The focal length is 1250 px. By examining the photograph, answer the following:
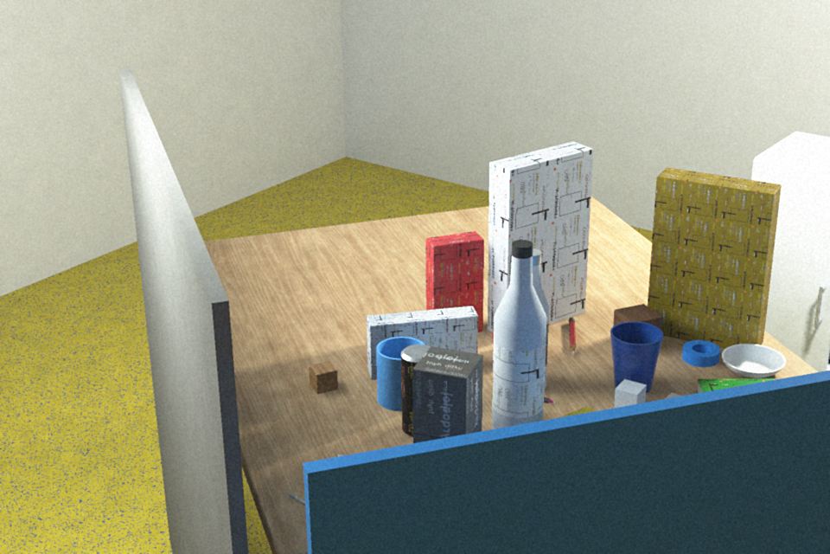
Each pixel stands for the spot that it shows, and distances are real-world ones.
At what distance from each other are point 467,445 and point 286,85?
378.7cm

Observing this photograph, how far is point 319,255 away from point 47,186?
1923 millimetres

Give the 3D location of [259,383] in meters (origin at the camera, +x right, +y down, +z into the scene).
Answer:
(-0.251, 0.171, 2.020)

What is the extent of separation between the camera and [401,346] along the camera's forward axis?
6.460 ft

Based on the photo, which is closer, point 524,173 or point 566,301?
point 524,173

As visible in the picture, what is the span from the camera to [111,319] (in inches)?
153.40

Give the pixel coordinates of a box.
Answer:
(456, 273)

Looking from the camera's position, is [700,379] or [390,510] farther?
[700,379]

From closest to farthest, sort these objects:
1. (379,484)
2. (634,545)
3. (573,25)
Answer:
(379,484) < (634,545) < (573,25)

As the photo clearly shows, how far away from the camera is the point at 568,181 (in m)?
2.11

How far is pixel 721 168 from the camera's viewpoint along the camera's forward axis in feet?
14.02

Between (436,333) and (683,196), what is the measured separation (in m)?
0.47

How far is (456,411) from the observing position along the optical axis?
5.288 feet

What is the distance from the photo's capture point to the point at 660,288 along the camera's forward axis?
212.8 centimetres

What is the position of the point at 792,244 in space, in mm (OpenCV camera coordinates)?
(959, -82, 3171)

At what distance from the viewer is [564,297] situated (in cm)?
219.9

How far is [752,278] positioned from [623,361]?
279 mm

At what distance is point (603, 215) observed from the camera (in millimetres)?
2686
